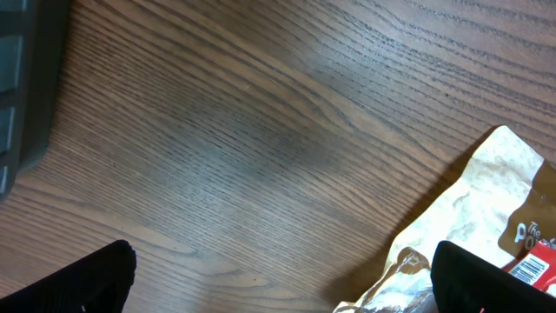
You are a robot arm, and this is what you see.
Query: Check which of the surface at (364, 236) and the surface at (308, 102) is farther from the camera. Reply in plain English.
Result: From the camera's viewpoint, the farther of the surface at (364, 236) and the surface at (308, 102) is the surface at (364, 236).
Query: Distance between the surface at (155, 148) and the surface at (313, 84) please
Reply in plain English.
Result: The Euclidean distance from the surface at (155, 148) to the surface at (313, 84) measures 4.6 in.
Query: Tell me the distance from the viewpoint to the surface at (155, 148). Reply in plain English.
Result: From the lens, the surface at (155, 148) is about 7.7 in away.
Query: How much distance separates the camera from the surface at (23, 49)? Reply in plain English.
Result: The depth of the surface at (23, 49) is 5.1 in.
Query: How far into the scene is the surface at (506, 126), counting from the camera? Reply in plain English.
Result: Seen from the camera, the surface at (506, 126) lies at a depth of 7.1 in.
Query: distance from camera to the surface at (313, 84)? Reply in plain English.
Result: The distance from the camera to the surface at (313, 84) is 6.9 in.
Query: Taking 3 in as the threshold, is the surface at (386, 66) beyond it from the camera?
Result: yes
